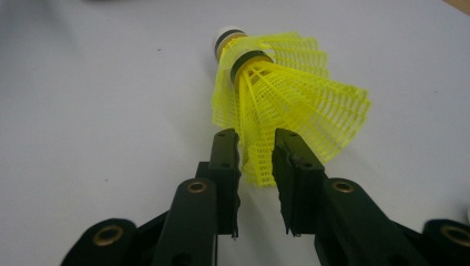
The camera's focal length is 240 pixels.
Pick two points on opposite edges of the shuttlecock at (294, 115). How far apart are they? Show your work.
Physical span ≈ 8.1 cm
Edges: (247, 35), (322, 161)
Span in the image = √((322 - 247)² + (161 - 35)²) = 147 px
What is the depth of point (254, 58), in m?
0.11
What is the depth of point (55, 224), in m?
0.11
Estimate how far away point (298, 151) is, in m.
0.08
